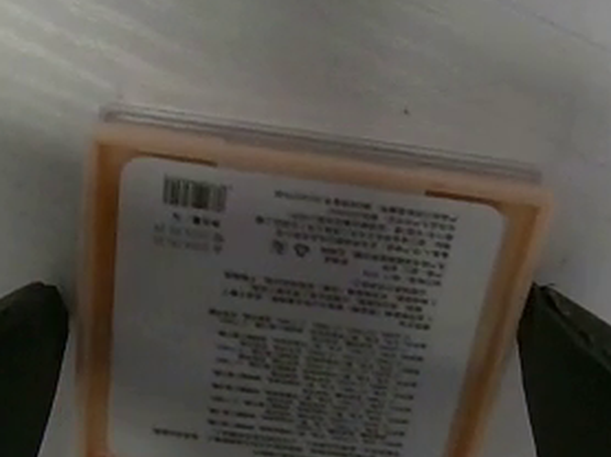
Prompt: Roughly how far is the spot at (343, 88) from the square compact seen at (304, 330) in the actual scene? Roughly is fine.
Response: The straight-line distance between the spot at (343, 88) and the square compact seen at (304, 330) is 4 centimetres.

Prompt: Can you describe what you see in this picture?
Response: A peach-orange, squarish case with a white printed label lies upside down on a pale surface, with dark gripper fingers on either side of it.

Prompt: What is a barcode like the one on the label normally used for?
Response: Scanning to identify the product

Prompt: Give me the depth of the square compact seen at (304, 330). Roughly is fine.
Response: The estimated depth of the square compact seen at (304, 330) from the camera is 14 centimetres.

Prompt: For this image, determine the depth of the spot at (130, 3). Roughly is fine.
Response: Along the camera's viewing axis, the spot at (130, 3) is 13 centimetres out.

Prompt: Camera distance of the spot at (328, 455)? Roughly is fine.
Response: The depth of the spot at (328, 455) is 15 centimetres.

